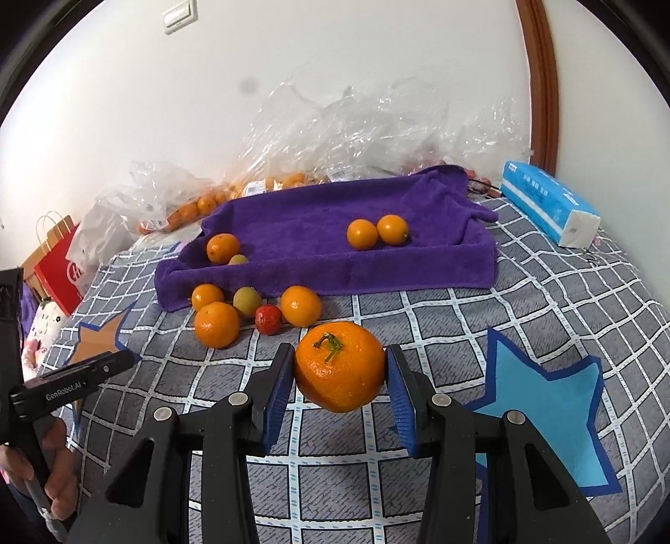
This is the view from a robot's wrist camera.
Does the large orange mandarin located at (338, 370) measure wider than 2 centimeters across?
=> yep
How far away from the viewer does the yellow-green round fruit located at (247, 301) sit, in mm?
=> The camera is 209 millimeters from the yellow-green round fruit located at (247, 301).
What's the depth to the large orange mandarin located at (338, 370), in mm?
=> The depth is 97 millimeters.
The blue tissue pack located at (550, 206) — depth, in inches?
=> Depth: 9.1 inches.
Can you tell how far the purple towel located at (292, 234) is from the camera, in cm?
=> Roughly 32.2 centimeters from the viewpoint.
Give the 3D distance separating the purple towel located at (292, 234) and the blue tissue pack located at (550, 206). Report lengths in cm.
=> Approximately 33.8 centimeters.
